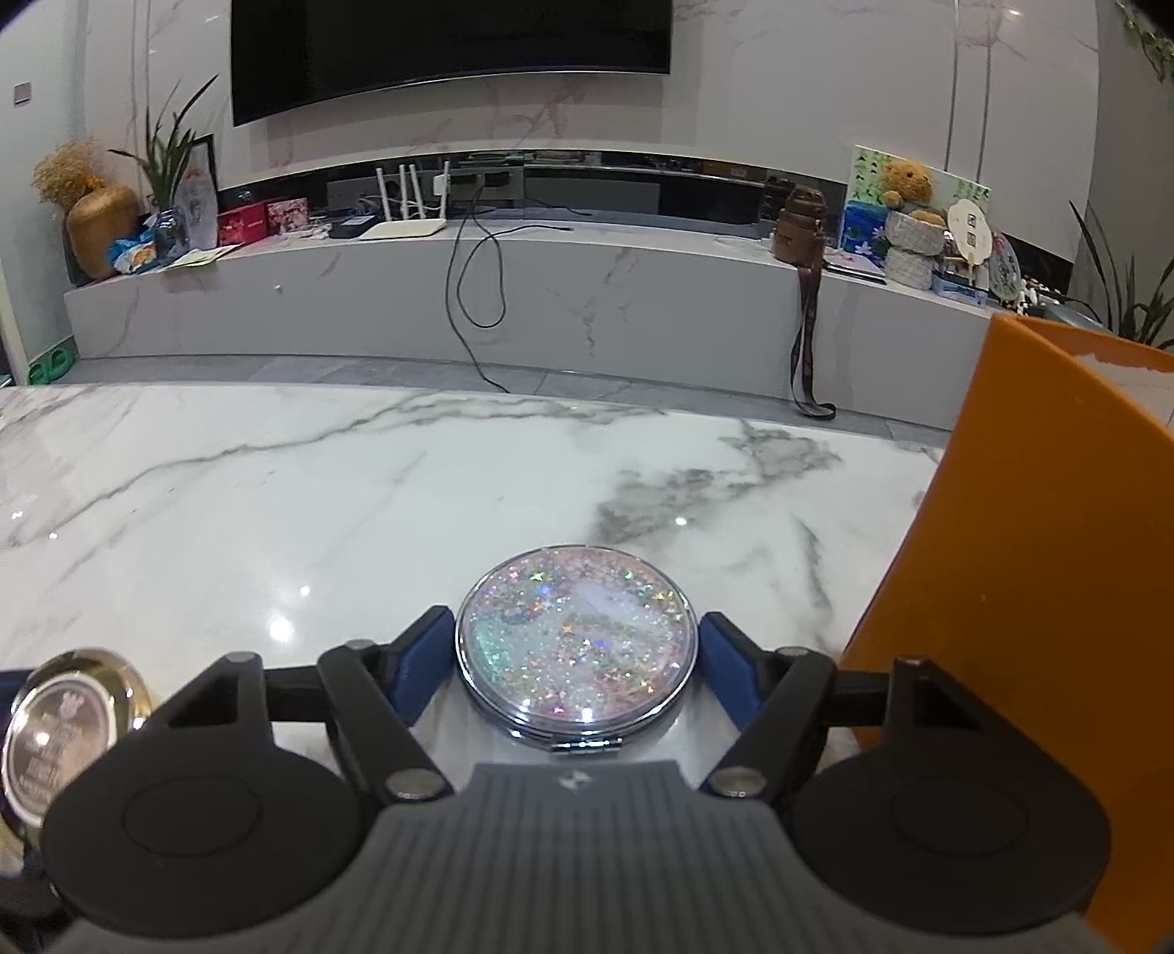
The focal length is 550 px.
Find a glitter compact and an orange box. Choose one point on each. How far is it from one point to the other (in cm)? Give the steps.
Glitter compact: pixel (577, 648), depth: about 12.7 cm
Orange box: pixel (1040, 558), depth: about 7.2 cm
Gap in the image plane: about 8.7 cm
Depth gap = 12.7 - 7.2 = 5.5 cm
Distance = sqrt(gap in the image plane^2 + depth gap^2) = sqrt(8.7^2 + 5.5^2) = 10.3 cm
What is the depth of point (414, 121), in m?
1.125
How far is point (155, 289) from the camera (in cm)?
124.8
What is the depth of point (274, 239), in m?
1.275
